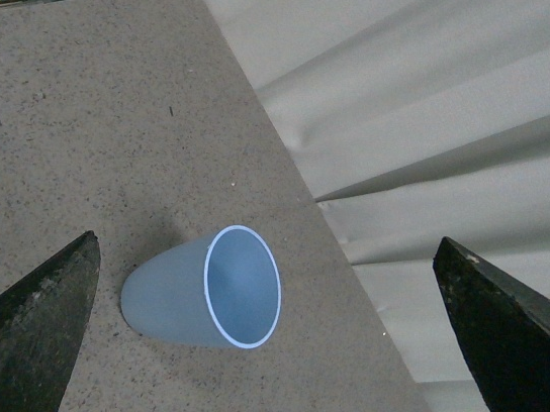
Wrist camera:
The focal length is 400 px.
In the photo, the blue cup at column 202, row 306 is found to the left of the gripper.
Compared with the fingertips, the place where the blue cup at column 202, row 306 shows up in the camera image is lower.
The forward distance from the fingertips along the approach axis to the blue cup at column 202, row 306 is 3.5 in.
